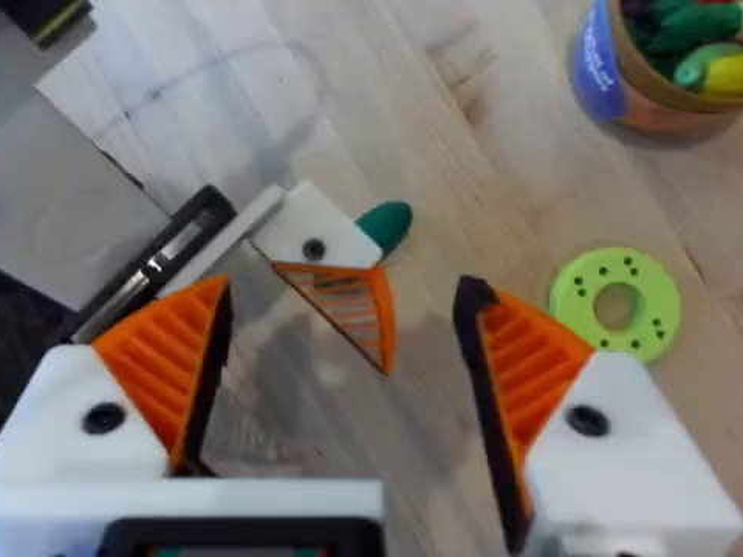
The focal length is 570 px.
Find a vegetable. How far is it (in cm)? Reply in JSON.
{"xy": [387, 225], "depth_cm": 40.7}
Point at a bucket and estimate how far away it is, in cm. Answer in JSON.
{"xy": [675, 62], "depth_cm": 35.6}
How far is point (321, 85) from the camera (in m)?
0.44
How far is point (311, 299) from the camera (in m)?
0.28
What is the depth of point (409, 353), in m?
0.43
